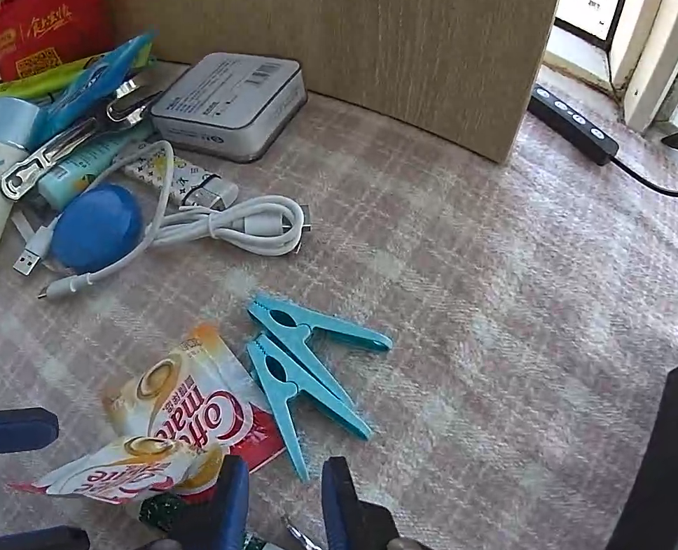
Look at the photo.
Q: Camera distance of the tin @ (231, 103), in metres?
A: 0.204 m
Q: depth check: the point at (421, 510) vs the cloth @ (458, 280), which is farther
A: the cloth @ (458, 280)
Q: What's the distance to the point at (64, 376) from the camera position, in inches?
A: 6.3 in
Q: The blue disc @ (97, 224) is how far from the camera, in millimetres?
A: 184 mm
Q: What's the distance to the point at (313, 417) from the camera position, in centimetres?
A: 15.0 cm
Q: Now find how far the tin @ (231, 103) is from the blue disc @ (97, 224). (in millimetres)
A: 89 mm
